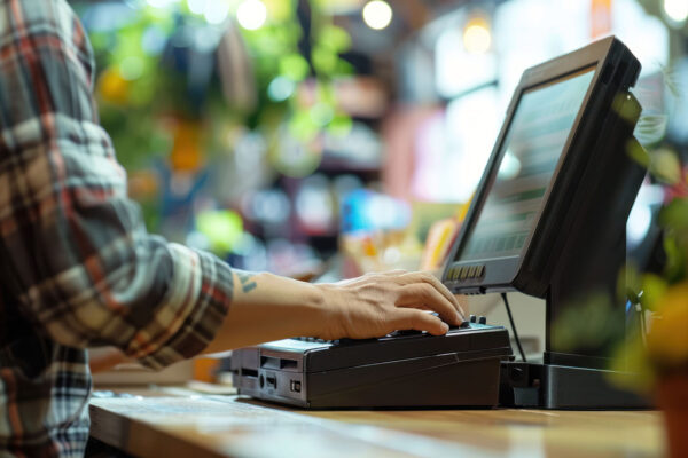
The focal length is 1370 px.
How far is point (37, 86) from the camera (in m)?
1.27
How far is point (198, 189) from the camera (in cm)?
214.9
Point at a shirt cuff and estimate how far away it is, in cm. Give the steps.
Pixel: (192, 306)
Edges: (166, 365), (211, 254)
Size in pixels = sqrt((211 - 166)^2 + (365 - 254)^2) = 120 px
True size ≈ 11.4 cm
Distance = focal length * true size / size in pixels = 1370 * 11.4 / 120 = 130.2 cm
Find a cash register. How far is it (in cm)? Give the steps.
Pixel: (500, 250)
Edges: (328, 408), (638, 64)
Size in pixels = sqrt((638 - 328)^2 + (408 - 64)^2) = 463 px
True size ≈ 54.3 cm
Distance = focal length * true size / size in pixels = 1370 * 54.3 / 463 = 160.7 cm
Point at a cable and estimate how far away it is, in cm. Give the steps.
Pixel: (514, 328)
Edges: (502, 293), (524, 362)
Size in pixels = sqrt((524 - 502)^2 + (362 - 293)^2) = 72 px
True size ≈ 8.8 cm
Distance = focal length * true size / size in pixels = 1370 * 8.8 / 72 = 167.4 cm
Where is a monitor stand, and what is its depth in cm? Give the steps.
Pixel: (576, 287)
Edges: (557, 407), (626, 125)
Size in pixels = sqrt((626 - 557)^2 + (407 - 125)^2) = 290 px
True size ≈ 34.1 cm
Distance = focal length * true size / size in pixels = 1370 * 34.1 / 290 = 161.1 cm
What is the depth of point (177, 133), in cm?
206.6
